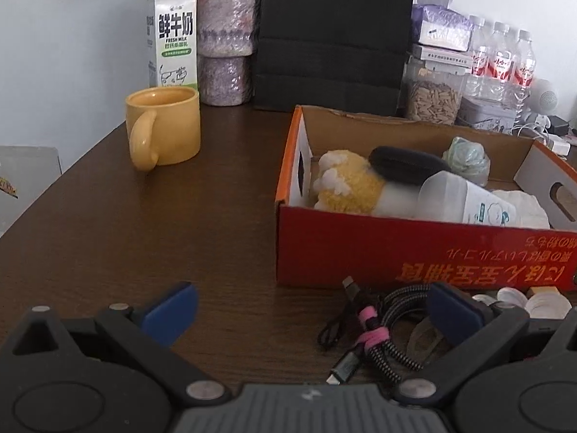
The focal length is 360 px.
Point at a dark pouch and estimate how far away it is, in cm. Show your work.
Position in the image: (407, 163)
Endpoints: (405, 186), (412, 150)
Apparent size = √((412 − 405)² + (186 − 150)²) = 37 px
True size ≈ 3.1 cm
Depth = focal length × true size / apparent size = 360 × 3.1 / 37 = 30.2 cm
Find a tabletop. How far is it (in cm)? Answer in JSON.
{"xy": [121, 240], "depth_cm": 28.8}
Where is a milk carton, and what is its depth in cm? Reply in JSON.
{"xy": [172, 32], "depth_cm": 50.9}
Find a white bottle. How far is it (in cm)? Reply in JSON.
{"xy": [465, 204], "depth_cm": 25.1}
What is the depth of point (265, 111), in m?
0.625
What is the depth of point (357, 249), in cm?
23.8
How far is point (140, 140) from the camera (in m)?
0.346
